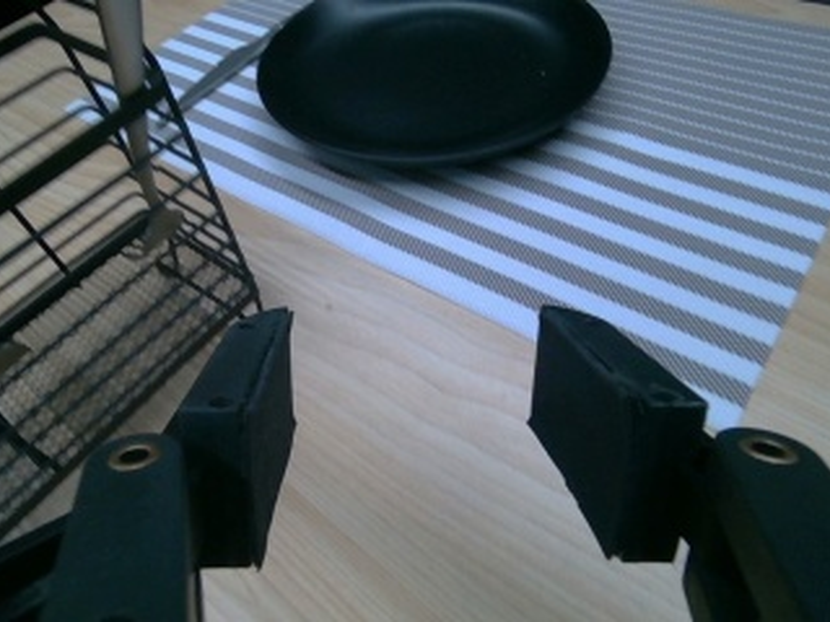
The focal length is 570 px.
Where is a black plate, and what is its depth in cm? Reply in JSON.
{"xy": [411, 84], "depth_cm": 35.2}
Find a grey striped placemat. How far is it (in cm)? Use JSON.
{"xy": [649, 224], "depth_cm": 27.4}
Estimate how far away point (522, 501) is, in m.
0.21
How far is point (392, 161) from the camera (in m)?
0.28
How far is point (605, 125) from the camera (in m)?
0.32
